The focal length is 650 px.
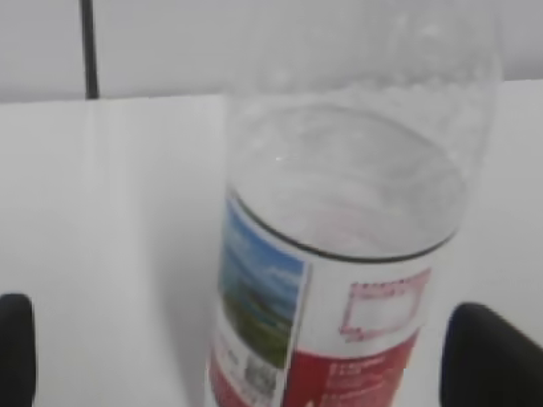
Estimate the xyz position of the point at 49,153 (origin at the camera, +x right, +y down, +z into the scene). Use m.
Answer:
(-0.130, -0.029, 0.375)

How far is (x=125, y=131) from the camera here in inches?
16.06

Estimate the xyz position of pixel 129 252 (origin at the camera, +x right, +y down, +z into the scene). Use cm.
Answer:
(-7.1, 2.4, 32.3)

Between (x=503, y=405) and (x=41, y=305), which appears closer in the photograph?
(x=503, y=405)

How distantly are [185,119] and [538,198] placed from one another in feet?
0.74

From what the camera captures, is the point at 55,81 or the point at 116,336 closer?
the point at 116,336

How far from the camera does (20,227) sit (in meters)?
0.32

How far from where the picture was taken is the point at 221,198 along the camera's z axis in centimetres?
37.0

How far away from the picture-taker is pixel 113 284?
30.4cm

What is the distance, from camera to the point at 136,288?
304 mm

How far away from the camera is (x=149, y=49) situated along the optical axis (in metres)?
0.41

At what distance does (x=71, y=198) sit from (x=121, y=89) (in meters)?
0.11

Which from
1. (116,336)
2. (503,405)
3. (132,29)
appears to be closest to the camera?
(503,405)

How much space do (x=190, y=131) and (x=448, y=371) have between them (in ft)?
1.04

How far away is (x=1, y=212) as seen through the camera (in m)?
0.32

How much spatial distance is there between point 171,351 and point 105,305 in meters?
0.04

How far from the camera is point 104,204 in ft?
1.14

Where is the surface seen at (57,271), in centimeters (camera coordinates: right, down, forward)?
(-10.0, 3.2, 30.4)

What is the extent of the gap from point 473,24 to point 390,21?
6.8 centimetres

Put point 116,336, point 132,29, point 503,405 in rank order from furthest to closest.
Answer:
point 132,29
point 116,336
point 503,405

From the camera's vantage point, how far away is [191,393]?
10.45 inches

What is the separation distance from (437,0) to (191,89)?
7.23 inches

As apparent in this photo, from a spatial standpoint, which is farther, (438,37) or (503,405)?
(438,37)
